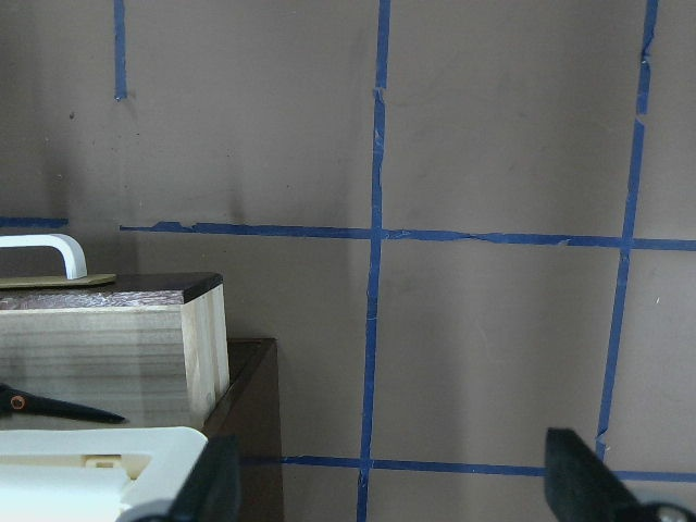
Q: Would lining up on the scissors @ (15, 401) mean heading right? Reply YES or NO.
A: NO
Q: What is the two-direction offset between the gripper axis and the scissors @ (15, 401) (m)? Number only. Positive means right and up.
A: [-0.241, -0.059]
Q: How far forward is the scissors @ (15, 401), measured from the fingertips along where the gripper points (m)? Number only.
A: 0.178
